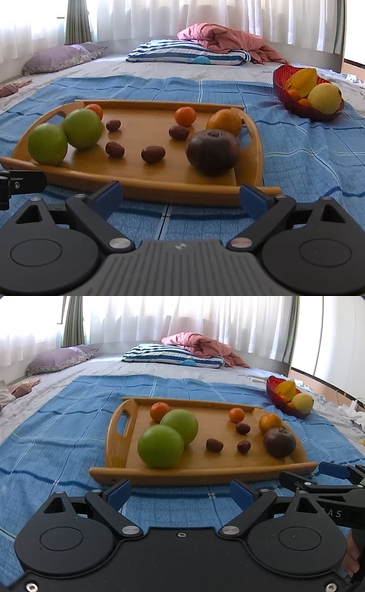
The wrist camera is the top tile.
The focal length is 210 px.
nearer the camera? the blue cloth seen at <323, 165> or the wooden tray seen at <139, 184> the wooden tray
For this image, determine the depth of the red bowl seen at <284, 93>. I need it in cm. 44.7 cm
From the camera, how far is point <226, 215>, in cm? 20.0 cm
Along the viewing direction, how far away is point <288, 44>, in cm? 138.5 cm
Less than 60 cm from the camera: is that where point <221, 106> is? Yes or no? yes
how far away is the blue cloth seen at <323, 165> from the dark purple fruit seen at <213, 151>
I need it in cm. 17.4 cm
